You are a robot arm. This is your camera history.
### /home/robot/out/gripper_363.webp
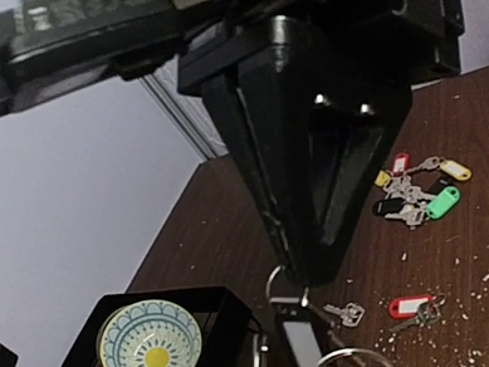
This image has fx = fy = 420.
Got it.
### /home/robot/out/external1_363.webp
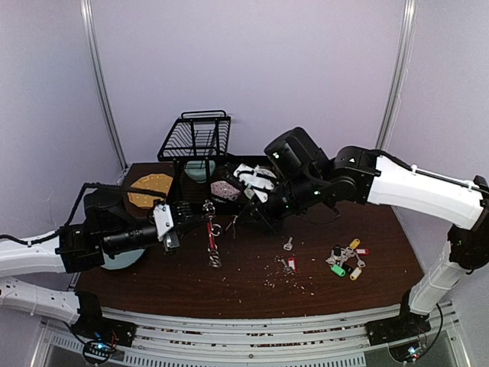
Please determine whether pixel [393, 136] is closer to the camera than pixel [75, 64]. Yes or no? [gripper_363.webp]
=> No
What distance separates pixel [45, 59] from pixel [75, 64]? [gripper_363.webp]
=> 0.8 cm
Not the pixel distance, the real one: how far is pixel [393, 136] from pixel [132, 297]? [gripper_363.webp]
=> 52.0 cm
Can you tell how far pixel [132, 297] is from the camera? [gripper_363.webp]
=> 58.4 cm
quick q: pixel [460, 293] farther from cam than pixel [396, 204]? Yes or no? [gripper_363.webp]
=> No
